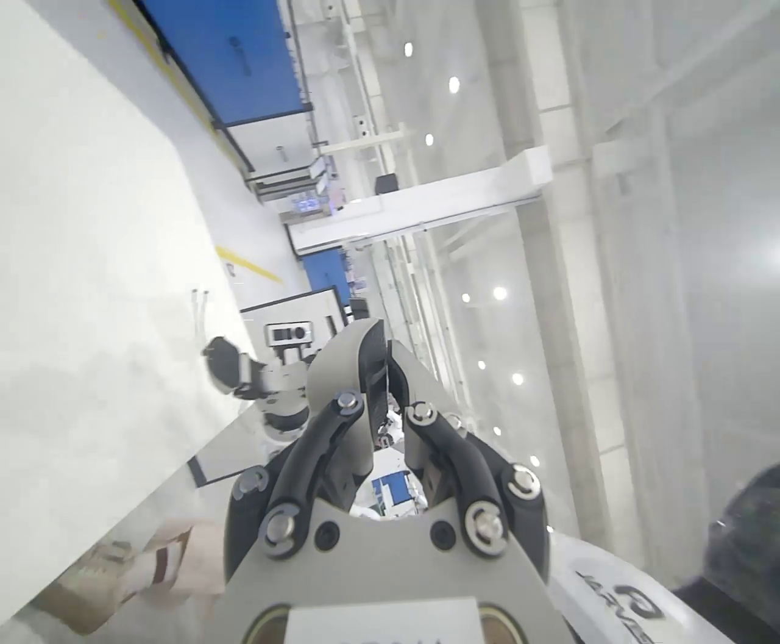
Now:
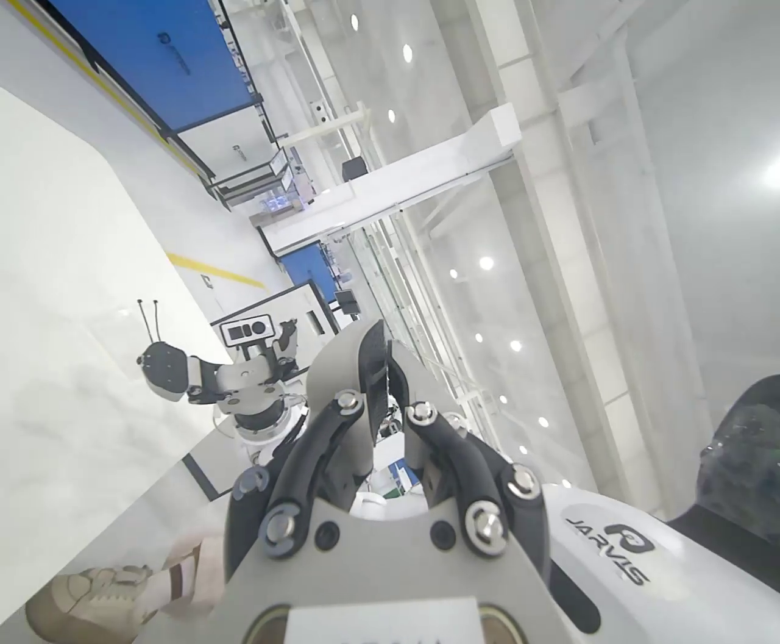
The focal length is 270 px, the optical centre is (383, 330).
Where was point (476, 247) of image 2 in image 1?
[492, 276]
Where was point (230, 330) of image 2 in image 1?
[274, 332]
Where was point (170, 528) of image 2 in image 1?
[158, 509]
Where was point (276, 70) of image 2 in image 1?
[327, 82]
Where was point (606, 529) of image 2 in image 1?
[615, 588]
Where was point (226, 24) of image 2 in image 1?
[290, 34]
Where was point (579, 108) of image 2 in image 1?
[612, 160]
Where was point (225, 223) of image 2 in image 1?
[256, 216]
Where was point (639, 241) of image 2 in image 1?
[655, 296]
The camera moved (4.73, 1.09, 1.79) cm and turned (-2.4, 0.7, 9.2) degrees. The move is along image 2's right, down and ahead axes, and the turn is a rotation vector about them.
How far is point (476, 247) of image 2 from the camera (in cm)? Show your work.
In image 1: (492, 276)
Lens distortion: small
Corrected for the turn = (492, 276) rotated by (2.4, -0.7, -9.2) degrees = (478, 248)
Shift in x = 478 − 476 = 2 px, too small to triangulate
Depth by eye ≈ 385.8 cm
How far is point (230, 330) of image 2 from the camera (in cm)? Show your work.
In image 1: (274, 332)
Lens distortion: small
Corrected for the turn = (274, 332) rotated by (2.4, -0.7, -9.2) degrees = (271, 338)
Shift in x = 271 − 230 = 41 px
Pixels from centre = 271 − 383 = -112 px
Depth = (focal length × move right − pixels from centre × move ahead) / shift = (270 × 4.73 − (-112) × 1.79) / 41 = (1277.1 − (-200.48)) / 41 = 1477.58 / 41 = 36.0 cm
